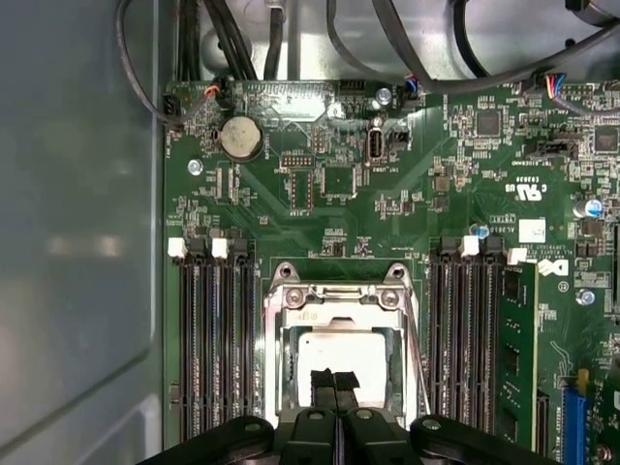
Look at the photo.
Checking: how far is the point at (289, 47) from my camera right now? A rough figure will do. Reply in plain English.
The point at (289, 47) sits about 21 centimeters away.
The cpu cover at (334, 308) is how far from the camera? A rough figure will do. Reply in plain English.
The camera is 19 centimeters from the cpu cover at (334, 308).
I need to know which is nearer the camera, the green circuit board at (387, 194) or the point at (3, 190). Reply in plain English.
The point at (3, 190), by the look of it.
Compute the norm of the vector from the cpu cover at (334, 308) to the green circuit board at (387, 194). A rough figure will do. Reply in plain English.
About 6 centimeters apart.
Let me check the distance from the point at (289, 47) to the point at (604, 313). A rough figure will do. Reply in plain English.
21 centimeters
